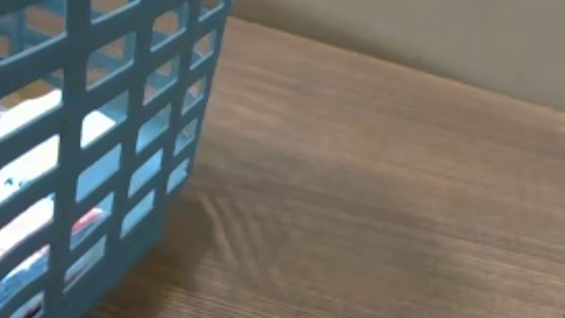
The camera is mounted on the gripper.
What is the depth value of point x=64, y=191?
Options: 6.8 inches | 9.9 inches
9.9 inches
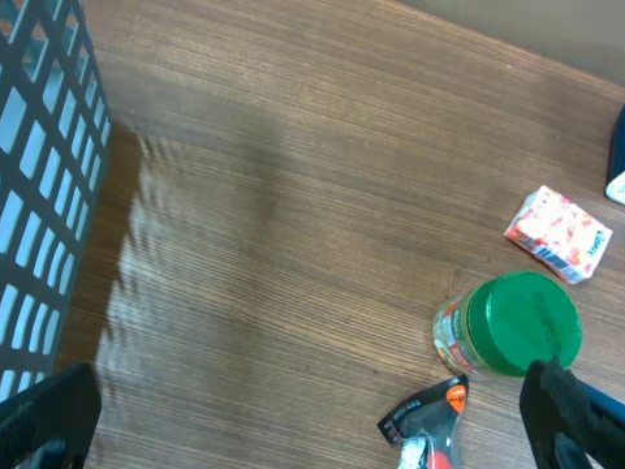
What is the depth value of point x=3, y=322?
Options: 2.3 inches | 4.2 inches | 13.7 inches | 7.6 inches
7.6 inches
